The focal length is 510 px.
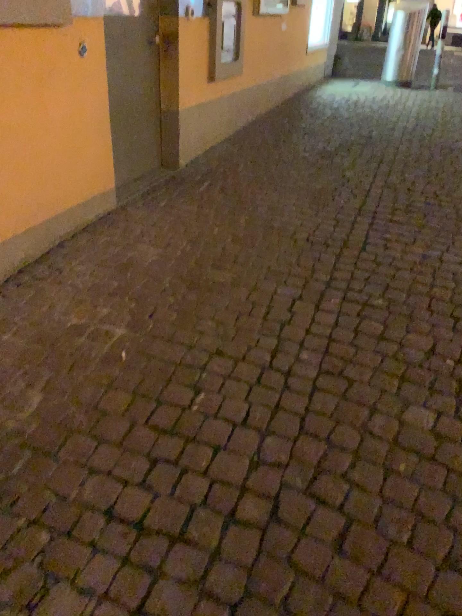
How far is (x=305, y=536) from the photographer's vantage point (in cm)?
138

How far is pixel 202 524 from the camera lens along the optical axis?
1406mm

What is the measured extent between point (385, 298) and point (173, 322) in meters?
1.04

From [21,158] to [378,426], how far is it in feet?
6.38

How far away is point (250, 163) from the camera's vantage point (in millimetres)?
4363

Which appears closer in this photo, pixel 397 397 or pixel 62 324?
pixel 397 397

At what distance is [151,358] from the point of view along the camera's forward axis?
2012mm

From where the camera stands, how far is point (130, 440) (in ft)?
5.43

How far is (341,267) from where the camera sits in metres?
2.77

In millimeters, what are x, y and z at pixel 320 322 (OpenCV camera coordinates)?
(405, 95, 2297)

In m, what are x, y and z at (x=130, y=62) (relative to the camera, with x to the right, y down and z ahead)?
(-0.65, -1.55, 3.32)

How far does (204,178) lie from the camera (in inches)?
156

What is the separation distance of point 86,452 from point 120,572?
0.42 m

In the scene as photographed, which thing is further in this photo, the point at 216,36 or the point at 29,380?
the point at 216,36

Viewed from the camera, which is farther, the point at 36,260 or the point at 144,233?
the point at 144,233

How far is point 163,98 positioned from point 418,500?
10.6ft

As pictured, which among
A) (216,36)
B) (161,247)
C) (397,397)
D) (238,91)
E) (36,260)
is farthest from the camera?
(238,91)

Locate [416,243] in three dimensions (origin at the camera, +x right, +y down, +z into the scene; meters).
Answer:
(1.12, -0.35, 3.08)

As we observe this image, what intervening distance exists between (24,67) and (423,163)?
3.58 m

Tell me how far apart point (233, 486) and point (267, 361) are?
619 millimetres

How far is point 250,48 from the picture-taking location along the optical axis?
475 centimetres

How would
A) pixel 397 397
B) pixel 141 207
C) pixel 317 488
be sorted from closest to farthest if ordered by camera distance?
pixel 317 488
pixel 397 397
pixel 141 207

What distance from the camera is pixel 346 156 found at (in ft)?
15.6
